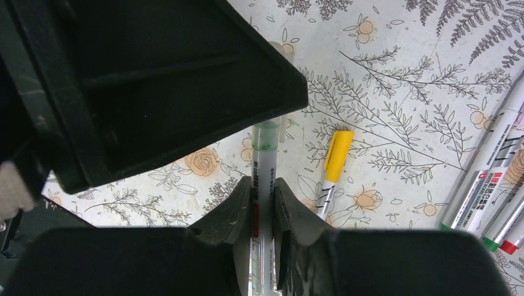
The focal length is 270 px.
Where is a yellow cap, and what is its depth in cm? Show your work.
Pixel: (343, 135)
Endpoints: (328, 180), (345, 131)
Apparent span = sqrt((345 - 328)**2 + (180 - 131)**2) = 52 px
True span ~ 4.0 cm
Distance = focal length * true span / apparent span = 270 * 4.0 / 52 = 20.8 cm
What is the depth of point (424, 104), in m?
0.20
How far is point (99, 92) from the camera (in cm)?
6.6
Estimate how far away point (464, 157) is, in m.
0.20
